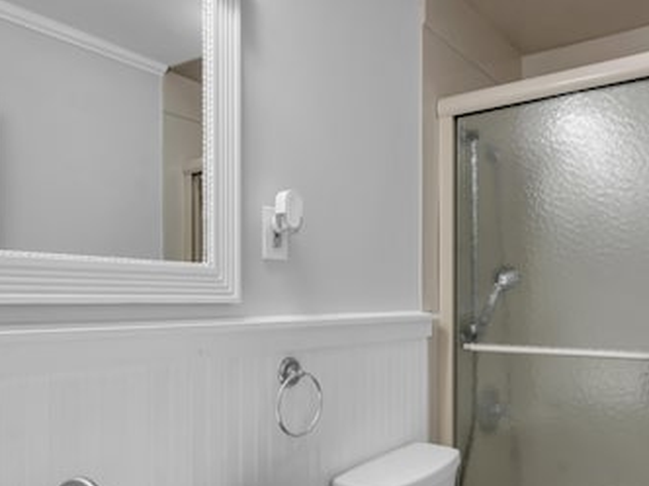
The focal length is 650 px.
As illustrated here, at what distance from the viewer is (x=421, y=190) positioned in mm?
2030

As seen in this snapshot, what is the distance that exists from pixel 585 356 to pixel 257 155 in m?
1.07

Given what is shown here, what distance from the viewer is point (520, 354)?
75.6 inches

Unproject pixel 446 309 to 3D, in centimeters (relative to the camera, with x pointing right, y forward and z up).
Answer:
(40, 207, -22)

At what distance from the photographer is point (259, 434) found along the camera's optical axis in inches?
55.3

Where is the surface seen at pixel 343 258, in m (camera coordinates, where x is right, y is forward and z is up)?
(0.05, 1.69, -0.04)

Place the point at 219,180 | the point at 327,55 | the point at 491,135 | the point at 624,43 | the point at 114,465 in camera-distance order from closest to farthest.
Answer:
1. the point at 114,465
2. the point at 219,180
3. the point at 327,55
4. the point at 491,135
5. the point at 624,43

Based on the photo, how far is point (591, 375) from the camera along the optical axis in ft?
5.81

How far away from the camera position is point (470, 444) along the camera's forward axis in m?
2.02

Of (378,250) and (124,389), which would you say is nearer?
(124,389)

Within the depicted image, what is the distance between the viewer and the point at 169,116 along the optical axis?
52.1 inches

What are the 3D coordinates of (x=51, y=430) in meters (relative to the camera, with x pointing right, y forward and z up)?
(-0.44, 1.09, -0.31)

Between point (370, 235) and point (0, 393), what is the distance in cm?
101

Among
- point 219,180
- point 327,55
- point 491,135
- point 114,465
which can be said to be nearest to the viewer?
point 114,465

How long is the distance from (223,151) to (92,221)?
0.31 metres

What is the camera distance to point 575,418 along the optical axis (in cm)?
181

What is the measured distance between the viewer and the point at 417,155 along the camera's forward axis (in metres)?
2.03

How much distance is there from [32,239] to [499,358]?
54.4 inches

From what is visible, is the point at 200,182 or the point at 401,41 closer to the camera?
the point at 200,182

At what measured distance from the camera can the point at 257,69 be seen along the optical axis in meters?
1.50

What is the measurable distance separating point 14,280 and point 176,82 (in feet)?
1.62

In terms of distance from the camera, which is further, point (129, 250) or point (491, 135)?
point (491, 135)

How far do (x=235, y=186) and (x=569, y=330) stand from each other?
106 cm
